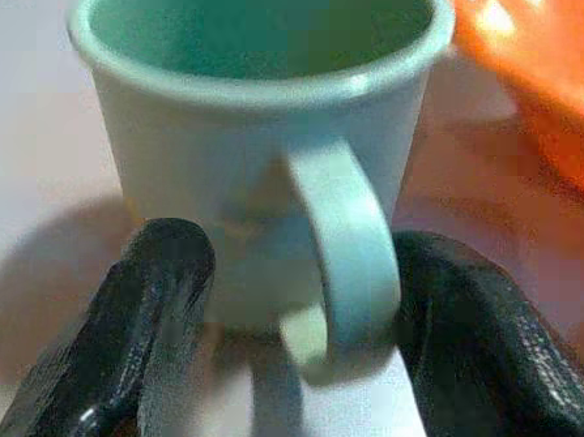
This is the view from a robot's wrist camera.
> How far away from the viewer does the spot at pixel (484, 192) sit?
Around 18.6 cm.
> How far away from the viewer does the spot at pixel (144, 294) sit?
Around 7.1 cm.
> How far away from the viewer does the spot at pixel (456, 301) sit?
Around 7.6 cm.
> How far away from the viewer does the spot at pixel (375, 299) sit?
Around 8.2 cm.
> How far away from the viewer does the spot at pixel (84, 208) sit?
Around 17.7 cm.
